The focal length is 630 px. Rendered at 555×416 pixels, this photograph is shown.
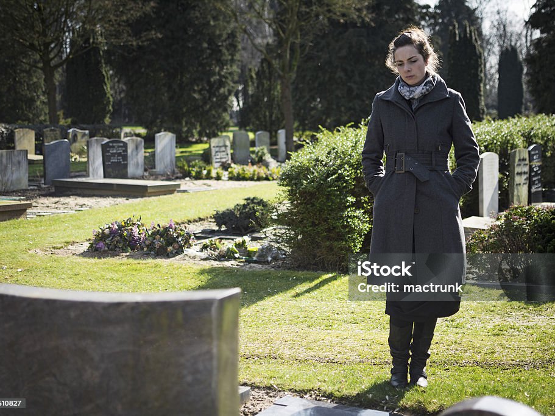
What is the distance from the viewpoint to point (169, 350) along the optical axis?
5.99ft

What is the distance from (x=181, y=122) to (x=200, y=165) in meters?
15.2

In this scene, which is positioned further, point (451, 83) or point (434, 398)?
point (451, 83)

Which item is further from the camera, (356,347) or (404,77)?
(356,347)

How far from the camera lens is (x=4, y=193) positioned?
1425 centimetres

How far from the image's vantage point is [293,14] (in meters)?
24.3

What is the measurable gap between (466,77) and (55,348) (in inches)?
1522

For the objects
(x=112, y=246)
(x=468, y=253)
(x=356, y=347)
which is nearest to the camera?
(x=356, y=347)

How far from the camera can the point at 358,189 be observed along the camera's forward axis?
765 cm

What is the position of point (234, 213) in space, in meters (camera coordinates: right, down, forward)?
(-0.67, 0.09, 9.74)

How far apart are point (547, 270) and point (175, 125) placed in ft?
94.7

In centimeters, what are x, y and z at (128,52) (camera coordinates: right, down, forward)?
(-791, -830, 3351)

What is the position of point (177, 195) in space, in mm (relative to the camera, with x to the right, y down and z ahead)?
(-2185, -280, 13748)

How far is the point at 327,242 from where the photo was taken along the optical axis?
7.14 meters

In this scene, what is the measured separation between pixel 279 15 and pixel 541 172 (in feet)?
57.1

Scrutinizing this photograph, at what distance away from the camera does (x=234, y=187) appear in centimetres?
1593

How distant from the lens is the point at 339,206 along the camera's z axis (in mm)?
7103

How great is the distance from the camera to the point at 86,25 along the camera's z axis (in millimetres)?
25880

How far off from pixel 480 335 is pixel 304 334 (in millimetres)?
1368

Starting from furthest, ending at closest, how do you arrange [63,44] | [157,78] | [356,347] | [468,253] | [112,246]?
[157,78] → [63,44] → [112,246] → [468,253] → [356,347]

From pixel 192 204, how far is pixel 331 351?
7.74m

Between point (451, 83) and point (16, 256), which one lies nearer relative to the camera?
point (16, 256)

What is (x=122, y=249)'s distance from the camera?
8.35 metres
